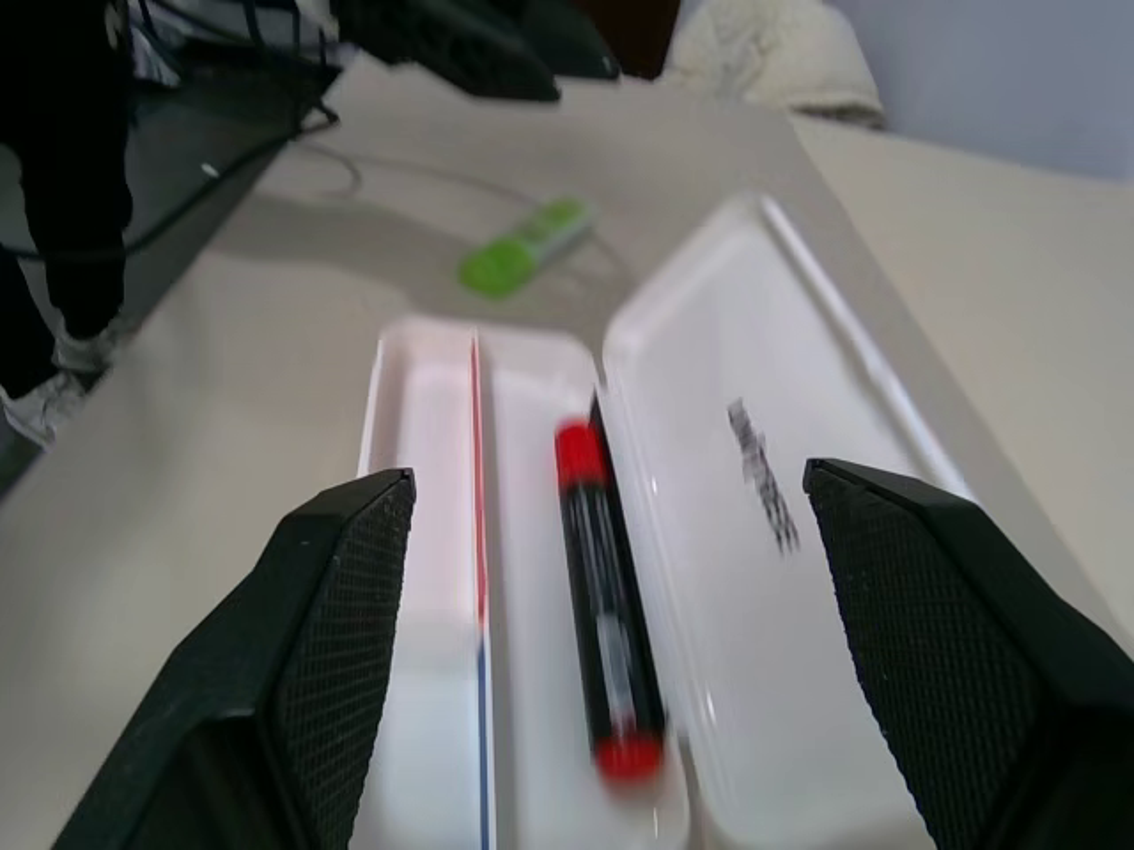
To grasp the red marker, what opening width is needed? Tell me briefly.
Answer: Side to side, the width of the red marker is about 19 millimetres.
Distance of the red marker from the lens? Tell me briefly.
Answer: From the viewpoint of this photo, the red marker is 200 millimetres away.
